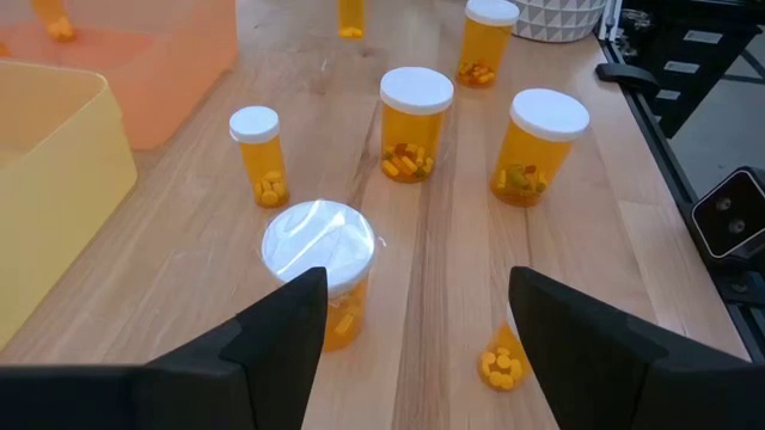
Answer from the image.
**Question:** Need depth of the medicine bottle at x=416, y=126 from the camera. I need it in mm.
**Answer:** 236 millimeters

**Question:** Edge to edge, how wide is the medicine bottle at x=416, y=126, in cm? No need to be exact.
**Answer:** 4 centimeters

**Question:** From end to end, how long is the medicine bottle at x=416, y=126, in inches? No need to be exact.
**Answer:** 3 inches

